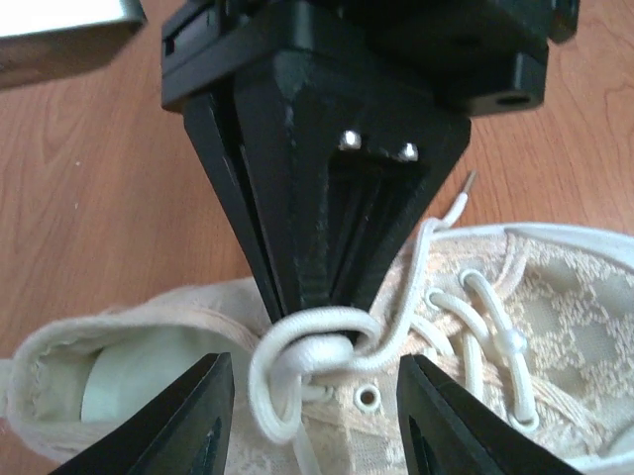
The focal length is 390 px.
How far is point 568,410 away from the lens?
11.3 cm

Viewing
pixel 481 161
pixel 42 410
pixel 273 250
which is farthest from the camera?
pixel 481 161

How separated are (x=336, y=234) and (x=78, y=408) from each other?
4.01 inches

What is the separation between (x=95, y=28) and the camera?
0.062 m

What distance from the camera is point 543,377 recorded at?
0.131 meters

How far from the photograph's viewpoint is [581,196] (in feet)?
0.649

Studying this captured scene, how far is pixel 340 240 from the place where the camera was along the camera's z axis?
0.116m

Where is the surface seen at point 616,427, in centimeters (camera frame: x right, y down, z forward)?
(8.9, 5.5, 11.2)

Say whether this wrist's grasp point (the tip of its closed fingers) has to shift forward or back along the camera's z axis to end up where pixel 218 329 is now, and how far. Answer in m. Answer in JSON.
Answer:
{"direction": "forward", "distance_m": 0.025}

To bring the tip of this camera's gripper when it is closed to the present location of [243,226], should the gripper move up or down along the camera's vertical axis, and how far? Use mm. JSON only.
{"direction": "up", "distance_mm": 38}

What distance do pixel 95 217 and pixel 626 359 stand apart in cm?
26.8

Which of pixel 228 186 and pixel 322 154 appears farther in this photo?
pixel 228 186

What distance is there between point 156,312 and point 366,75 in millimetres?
94

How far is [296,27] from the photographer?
0.221 feet

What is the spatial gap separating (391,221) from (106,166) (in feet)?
0.740

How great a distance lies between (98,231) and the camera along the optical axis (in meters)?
0.235

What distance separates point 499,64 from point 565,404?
0.321 ft

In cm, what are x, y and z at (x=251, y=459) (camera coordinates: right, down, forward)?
(-1.9, 6.8, 11.8)

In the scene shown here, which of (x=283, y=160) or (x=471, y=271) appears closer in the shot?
(x=283, y=160)

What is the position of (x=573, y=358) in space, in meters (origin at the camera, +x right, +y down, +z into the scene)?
(0.088, 0.040, 0.130)

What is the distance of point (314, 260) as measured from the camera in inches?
3.56

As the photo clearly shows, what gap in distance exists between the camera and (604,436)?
112mm

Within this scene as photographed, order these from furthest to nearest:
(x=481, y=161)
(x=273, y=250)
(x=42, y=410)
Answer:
(x=481, y=161) > (x=42, y=410) > (x=273, y=250)

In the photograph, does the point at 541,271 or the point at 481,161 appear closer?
the point at 541,271

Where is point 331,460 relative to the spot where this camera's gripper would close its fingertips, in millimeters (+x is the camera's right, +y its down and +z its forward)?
(5, 33, 22)

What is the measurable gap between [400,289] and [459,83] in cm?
6.9

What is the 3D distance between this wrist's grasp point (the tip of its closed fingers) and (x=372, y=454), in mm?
40
